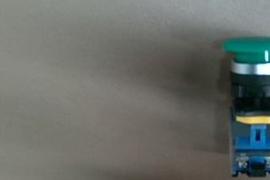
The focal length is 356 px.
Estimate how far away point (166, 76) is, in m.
0.226
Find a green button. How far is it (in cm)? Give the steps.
Position in the image: (256, 109)
Opposite edges: (257, 36), (257, 176)
Apparent size = 176 − 36 = 140 px
Actual size ≈ 7.9 cm
Depth = focal length × actual size / apparent size = 356 × 7.9 / 140 = 20.1 cm
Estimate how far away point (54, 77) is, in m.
0.232
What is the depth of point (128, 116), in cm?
23.6
